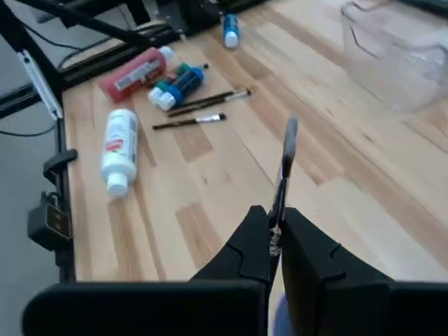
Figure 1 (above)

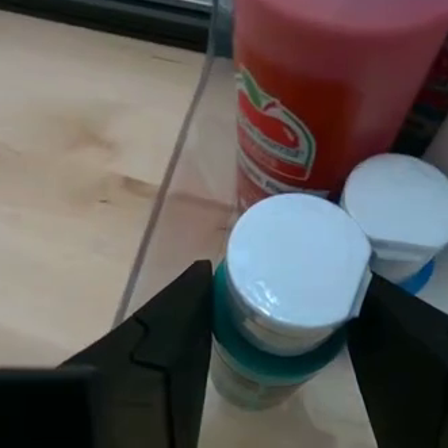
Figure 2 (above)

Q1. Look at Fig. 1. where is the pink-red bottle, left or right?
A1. left

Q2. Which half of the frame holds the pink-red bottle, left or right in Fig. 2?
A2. right

